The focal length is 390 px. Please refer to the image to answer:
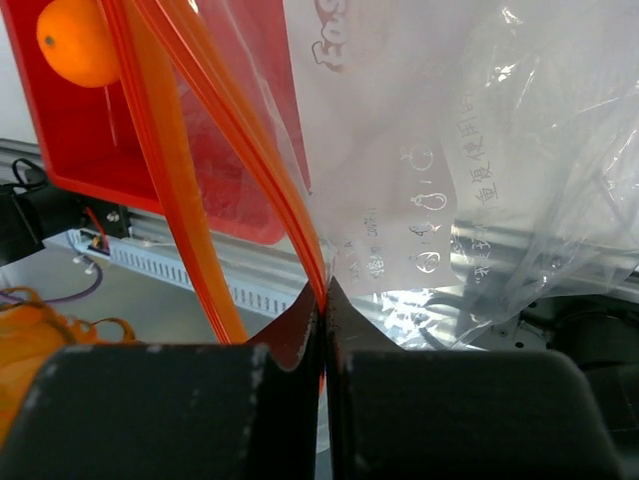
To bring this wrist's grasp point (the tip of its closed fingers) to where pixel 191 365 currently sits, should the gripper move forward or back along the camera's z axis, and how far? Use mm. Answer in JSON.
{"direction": "back", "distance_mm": 118}

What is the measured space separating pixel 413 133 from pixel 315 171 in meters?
0.089

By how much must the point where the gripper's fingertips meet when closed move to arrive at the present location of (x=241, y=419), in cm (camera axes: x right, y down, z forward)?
(-0.5, -0.2, -11.9)

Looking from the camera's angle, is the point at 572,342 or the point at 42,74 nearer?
the point at 572,342

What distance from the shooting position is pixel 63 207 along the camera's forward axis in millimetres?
484

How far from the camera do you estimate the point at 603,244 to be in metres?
0.277

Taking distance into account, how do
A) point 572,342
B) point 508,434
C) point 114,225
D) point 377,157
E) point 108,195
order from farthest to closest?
1. point 114,225
2. point 108,195
3. point 377,157
4. point 572,342
5. point 508,434

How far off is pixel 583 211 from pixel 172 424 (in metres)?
0.326

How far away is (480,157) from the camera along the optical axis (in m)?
0.295

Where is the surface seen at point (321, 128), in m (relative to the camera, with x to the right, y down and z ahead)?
(0.006, -0.086, 0.320)

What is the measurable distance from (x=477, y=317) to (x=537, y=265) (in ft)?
0.209

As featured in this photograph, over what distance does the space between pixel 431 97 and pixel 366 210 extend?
10.6 cm

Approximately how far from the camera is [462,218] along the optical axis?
31.8cm

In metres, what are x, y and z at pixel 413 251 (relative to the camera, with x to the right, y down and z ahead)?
(0.088, 0.017, 0.339)

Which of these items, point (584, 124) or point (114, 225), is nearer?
point (584, 124)

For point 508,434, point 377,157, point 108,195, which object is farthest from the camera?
point 108,195

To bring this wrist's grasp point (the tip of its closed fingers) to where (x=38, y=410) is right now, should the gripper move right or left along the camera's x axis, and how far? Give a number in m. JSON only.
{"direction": "left", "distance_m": 0.020}

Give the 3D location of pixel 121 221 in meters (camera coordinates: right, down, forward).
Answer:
(-0.246, -0.013, 0.488)

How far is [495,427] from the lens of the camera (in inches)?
1.07

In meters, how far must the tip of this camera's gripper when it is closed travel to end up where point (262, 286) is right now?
0.306

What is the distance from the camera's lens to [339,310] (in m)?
0.107

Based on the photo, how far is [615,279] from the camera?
277mm

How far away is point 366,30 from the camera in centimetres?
28.3

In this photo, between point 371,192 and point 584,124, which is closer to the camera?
point 584,124

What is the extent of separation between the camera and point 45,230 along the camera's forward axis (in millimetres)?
464

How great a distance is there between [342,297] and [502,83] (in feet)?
0.756

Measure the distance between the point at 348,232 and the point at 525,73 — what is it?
0.182 m
